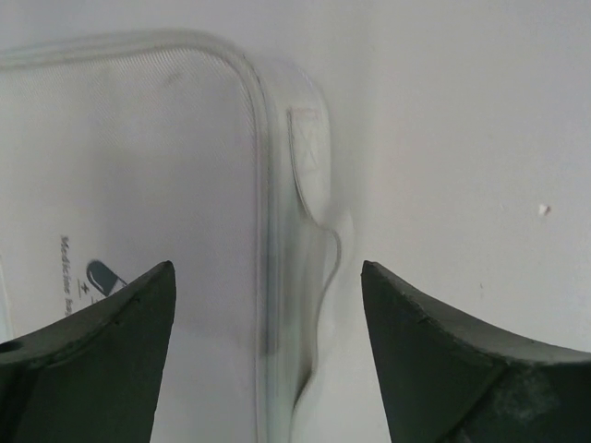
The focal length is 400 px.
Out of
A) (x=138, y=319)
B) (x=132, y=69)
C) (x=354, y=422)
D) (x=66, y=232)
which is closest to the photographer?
(x=138, y=319)

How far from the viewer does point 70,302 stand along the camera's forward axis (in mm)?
237

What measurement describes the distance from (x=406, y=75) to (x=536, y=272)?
0.12m

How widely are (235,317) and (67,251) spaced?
0.12 meters

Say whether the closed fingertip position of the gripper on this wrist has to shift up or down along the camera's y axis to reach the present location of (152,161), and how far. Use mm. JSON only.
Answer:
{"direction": "up", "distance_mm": 47}

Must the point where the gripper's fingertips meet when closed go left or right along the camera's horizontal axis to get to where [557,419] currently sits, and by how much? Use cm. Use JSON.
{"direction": "right", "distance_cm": 4.5}

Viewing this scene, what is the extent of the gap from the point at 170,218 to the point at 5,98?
132mm

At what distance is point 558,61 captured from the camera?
0.622 ft

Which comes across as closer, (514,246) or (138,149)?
(138,149)

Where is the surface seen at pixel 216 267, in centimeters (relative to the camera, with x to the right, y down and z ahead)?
(-3.8, 2.2, 18.8)

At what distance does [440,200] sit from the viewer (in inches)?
8.83

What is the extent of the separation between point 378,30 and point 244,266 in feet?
0.48

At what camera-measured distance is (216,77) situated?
0.538ft

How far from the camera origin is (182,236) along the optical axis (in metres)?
0.19

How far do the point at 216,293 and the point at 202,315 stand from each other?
16 mm

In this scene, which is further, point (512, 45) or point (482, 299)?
point (482, 299)

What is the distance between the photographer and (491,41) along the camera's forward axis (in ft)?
0.65

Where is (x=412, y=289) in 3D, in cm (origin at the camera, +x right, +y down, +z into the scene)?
(3.3, 1.9, 11.5)

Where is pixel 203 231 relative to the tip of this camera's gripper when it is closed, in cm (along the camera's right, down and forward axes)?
(-3.3, -1.4, 3.7)

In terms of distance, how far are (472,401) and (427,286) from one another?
0.18 metres

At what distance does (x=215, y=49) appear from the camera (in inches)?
6.34

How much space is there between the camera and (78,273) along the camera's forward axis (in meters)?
0.23

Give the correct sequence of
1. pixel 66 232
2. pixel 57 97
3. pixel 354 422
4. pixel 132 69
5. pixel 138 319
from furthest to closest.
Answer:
pixel 354 422 → pixel 66 232 → pixel 57 97 → pixel 132 69 → pixel 138 319

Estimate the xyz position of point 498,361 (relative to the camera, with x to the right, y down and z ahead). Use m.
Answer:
(0.031, 0.021, 0.062)

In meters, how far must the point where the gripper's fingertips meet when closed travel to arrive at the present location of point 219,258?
0.04

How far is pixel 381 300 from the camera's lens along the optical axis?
0.12 m

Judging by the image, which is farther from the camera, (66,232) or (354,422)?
(354,422)
